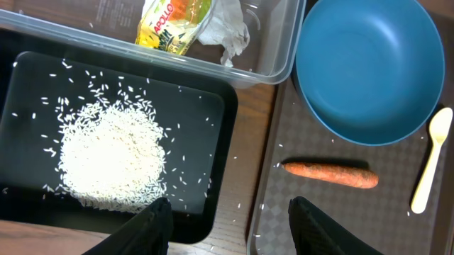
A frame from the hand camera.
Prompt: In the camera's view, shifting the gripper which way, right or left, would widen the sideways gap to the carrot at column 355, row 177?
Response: Left.

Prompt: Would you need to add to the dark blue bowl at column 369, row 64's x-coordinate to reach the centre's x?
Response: No.

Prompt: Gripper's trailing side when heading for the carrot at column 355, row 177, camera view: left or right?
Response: Left.

